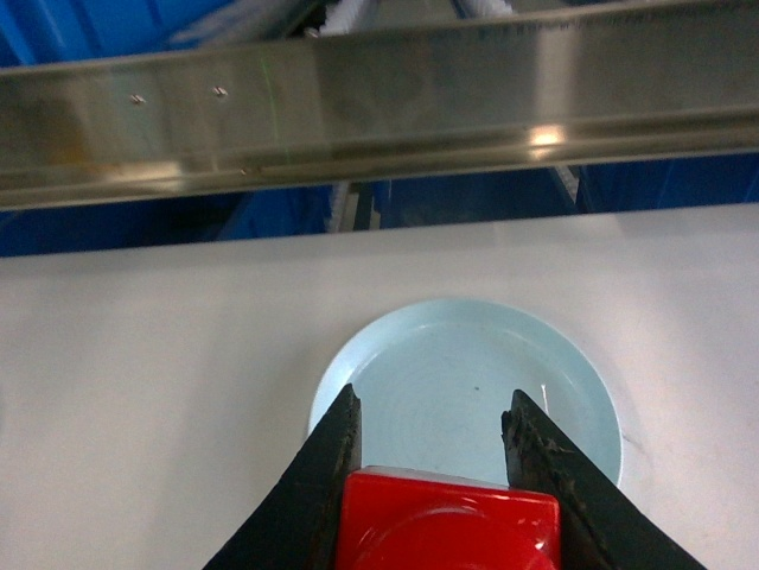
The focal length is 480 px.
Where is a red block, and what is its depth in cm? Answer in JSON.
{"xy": [450, 523], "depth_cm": 6.6}
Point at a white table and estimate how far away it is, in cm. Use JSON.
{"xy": [144, 358], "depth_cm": 36.5}
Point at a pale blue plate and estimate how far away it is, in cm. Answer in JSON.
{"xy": [463, 393], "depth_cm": 31.4}
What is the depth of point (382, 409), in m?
0.312
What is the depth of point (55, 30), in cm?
29.1
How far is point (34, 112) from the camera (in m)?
0.317
